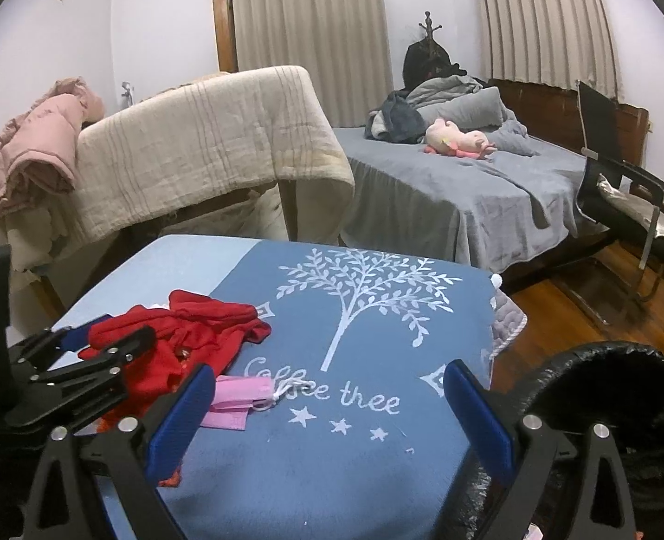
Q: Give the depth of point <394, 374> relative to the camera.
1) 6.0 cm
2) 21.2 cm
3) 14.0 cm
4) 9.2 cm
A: 2
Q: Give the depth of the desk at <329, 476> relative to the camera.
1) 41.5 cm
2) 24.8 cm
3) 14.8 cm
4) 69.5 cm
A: 3
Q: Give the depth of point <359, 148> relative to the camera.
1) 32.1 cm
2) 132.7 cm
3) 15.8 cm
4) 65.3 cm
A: 2
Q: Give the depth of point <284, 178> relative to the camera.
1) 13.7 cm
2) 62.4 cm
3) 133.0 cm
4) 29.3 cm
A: 2
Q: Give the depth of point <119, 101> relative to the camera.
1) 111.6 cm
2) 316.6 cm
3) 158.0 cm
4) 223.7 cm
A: 3
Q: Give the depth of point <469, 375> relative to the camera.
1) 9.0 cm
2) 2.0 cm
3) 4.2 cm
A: 1
